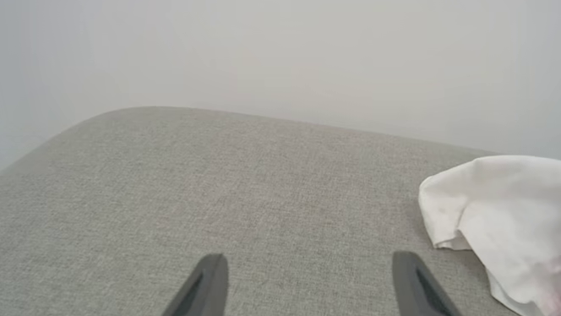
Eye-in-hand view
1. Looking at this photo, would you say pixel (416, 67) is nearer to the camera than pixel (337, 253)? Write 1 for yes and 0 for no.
0
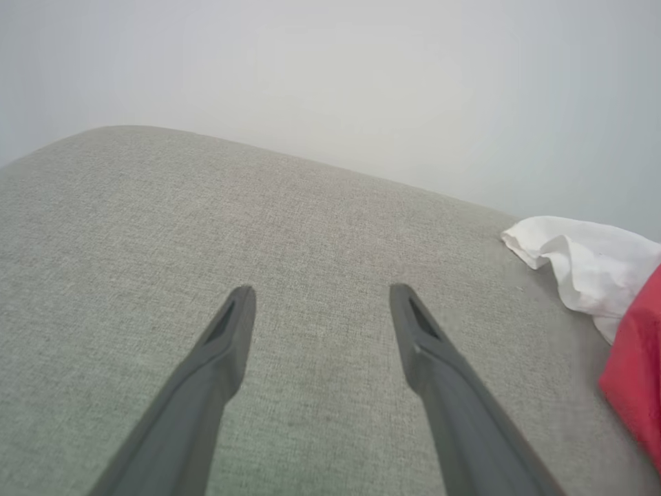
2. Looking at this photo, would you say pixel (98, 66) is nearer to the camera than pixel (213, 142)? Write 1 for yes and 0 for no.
0
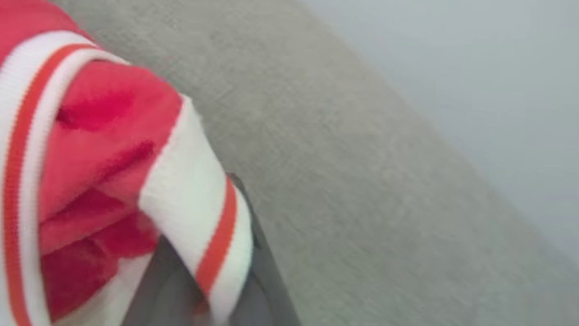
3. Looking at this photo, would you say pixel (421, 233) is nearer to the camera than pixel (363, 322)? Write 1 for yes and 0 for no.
0
